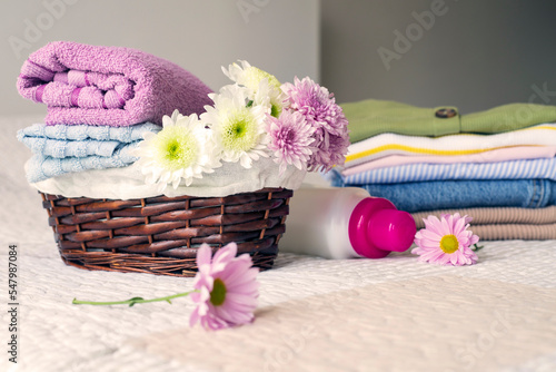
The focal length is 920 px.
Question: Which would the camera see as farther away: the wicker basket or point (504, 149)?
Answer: point (504, 149)

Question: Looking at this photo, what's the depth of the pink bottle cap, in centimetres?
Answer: roughly 109.3 cm

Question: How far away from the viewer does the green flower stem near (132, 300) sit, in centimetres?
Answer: roughly 84.6 cm

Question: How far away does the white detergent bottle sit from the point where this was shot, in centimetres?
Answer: roughly 111.6 cm

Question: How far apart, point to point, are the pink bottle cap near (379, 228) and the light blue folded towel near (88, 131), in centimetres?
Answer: roughly 35.6 cm

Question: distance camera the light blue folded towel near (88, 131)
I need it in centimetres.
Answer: roughly 101.9 cm

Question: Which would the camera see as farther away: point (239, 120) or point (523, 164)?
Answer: point (523, 164)

